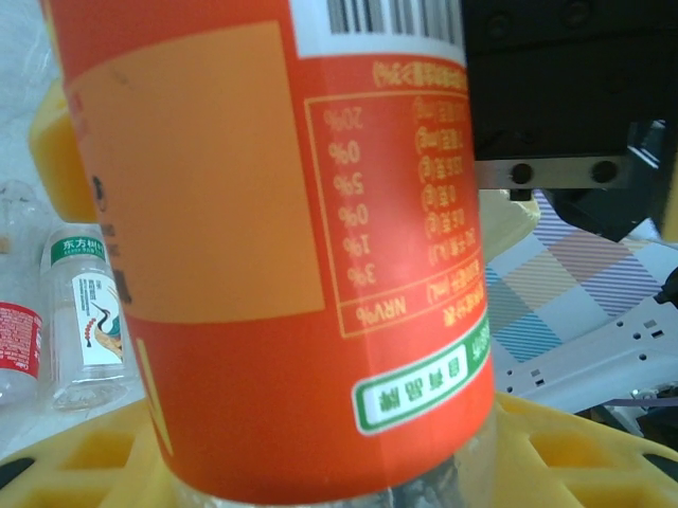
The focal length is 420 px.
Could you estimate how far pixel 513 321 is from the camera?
0.73 m

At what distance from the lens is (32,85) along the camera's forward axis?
18.63 inches

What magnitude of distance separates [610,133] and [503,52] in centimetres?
3.4

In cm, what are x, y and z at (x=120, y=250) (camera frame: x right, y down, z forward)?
(-2.6, -0.1, 5.1)

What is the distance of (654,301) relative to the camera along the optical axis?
0.36 meters

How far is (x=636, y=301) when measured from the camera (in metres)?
0.65

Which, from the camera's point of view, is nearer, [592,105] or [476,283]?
[476,283]

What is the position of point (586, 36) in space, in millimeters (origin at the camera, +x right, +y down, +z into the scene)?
(56, -49, 92)

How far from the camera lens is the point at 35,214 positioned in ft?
1.26

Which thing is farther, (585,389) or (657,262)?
(657,262)

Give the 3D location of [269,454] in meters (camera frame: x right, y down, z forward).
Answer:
(-0.007, 0.024, 0.049)

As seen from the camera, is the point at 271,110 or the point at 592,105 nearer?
the point at 271,110

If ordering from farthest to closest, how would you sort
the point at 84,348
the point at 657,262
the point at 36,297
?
the point at 657,262
the point at 36,297
the point at 84,348

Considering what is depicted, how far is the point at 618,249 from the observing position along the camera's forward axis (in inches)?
24.26

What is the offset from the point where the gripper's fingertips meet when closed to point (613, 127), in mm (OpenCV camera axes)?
(68, -67, 8)

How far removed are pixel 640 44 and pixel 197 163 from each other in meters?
0.10

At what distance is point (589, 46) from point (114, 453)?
0.12 m

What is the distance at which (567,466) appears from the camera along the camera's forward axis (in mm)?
61

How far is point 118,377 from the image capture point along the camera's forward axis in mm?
291

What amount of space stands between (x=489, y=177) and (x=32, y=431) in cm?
33.6

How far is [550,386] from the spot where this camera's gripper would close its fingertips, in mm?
368

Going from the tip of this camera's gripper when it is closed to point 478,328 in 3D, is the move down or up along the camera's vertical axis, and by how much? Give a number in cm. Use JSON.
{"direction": "up", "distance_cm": 2.4}

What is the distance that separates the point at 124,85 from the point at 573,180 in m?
0.11

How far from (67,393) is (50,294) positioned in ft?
0.25

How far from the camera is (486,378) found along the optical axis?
2.56 inches

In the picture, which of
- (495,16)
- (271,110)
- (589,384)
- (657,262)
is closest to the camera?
(271,110)

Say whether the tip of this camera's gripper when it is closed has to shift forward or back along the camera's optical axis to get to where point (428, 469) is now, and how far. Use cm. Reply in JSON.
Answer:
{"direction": "back", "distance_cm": 3.9}
